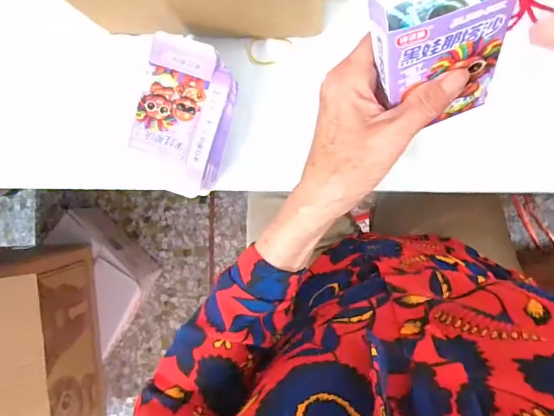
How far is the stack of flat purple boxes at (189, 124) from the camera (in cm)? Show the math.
Edge pixels: (212, 46), (176, 193)
Actual size ≈ 16.2 cm
Size in the image = sqrt((212 - 176)^2 + (193 - 46)^2) = 151 px
Focal length ≈ 400 px
Depth = focal length * actual size / size in the image = 400 * 16.2 / 151 = 42.9 cm
